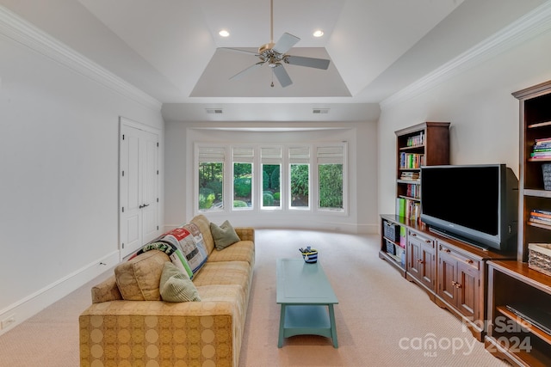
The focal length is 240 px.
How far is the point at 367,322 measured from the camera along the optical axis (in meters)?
2.40

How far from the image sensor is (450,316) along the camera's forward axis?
2502mm

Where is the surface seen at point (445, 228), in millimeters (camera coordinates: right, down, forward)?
(2002, 527, 2867)

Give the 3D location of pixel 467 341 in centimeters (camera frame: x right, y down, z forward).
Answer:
(169, 140, 215)

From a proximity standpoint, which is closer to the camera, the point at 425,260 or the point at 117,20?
the point at 117,20

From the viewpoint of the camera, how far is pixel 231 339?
1.54 metres

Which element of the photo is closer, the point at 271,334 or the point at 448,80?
the point at 271,334

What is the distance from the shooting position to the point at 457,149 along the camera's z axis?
3.22m

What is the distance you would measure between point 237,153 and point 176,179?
1.60 meters

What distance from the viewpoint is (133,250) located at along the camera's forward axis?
450 centimetres

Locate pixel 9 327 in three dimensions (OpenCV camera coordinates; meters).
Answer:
(-2.51, 1.37, 2.30)

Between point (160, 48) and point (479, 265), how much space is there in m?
4.27

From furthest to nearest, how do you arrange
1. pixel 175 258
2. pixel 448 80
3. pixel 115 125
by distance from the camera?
pixel 115 125, pixel 448 80, pixel 175 258

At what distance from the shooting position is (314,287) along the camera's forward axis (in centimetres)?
227

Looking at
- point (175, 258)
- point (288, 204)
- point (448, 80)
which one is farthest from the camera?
point (288, 204)

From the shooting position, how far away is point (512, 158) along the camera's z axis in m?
2.50

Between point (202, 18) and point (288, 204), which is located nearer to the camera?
point (202, 18)

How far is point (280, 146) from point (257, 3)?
3615 mm

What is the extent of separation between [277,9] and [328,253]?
3.82m

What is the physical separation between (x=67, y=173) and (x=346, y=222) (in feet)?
17.3

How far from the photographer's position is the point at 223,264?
2756 millimetres

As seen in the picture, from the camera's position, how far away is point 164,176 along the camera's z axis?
579cm

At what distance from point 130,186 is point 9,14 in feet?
8.79
